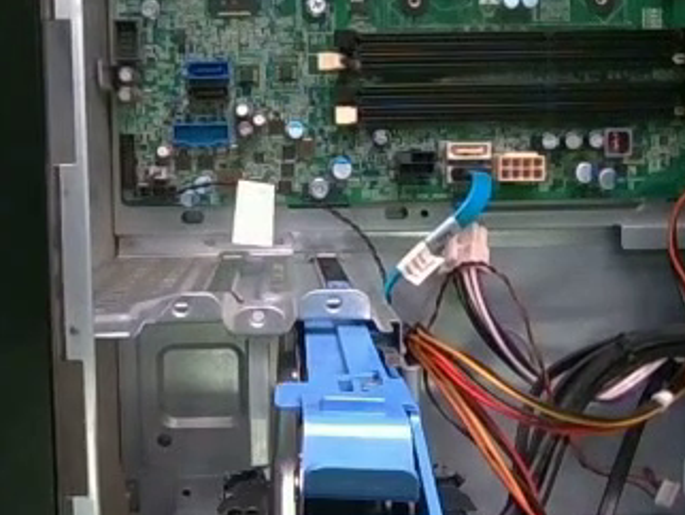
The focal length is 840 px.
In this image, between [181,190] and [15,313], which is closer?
[15,313]

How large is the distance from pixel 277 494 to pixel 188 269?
0.526 ft

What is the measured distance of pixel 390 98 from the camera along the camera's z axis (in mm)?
329

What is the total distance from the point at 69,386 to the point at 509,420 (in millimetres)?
203

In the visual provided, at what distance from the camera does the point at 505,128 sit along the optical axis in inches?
13.25

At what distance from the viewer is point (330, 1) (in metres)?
0.327

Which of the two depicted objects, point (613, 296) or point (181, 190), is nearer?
point (181, 190)

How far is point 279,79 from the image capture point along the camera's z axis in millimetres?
329

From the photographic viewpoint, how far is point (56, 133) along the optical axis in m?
0.181

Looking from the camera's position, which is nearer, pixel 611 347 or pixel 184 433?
pixel 611 347

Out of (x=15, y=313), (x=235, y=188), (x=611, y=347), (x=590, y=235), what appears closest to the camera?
(x=15, y=313)

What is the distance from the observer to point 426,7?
33.0 centimetres

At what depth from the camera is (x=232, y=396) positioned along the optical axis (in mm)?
360

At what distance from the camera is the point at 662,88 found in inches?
13.31

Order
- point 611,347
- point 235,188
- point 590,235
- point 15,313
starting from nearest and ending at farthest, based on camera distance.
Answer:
point 15,313
point 611,347
point 235,188
point 590,235

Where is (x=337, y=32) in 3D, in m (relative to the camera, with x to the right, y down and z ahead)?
(-0.002, -0.088, 0.325)

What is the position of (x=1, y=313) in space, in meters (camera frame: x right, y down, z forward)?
(-0.074, 0.012, 0.180)

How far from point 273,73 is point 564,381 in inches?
6.31

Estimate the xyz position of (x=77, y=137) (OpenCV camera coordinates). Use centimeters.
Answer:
(-5.9, -2.7, 18.3)

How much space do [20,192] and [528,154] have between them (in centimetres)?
21.6

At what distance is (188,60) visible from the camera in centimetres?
32.6

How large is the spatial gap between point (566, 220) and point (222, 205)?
0.468 ft

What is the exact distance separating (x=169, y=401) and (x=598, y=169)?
0.201 metres
